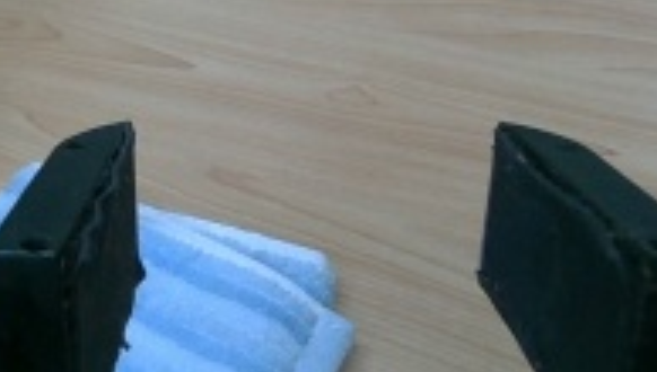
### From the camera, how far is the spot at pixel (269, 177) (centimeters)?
Roughly 27.9 cm from the viewpoint.

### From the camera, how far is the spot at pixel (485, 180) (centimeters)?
Roughly 27.7 cm from the viewpoint.

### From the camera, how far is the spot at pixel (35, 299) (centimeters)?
Roughly 6.9 cm from the viewpoint.

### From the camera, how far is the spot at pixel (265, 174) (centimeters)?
Roughly 28.0 cm from the viewpoint.

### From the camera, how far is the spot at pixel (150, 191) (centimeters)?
Roughly 27.5 cm from the viewpoint.

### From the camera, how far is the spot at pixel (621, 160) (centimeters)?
Roughly 28.2 cm from the viewpoint.

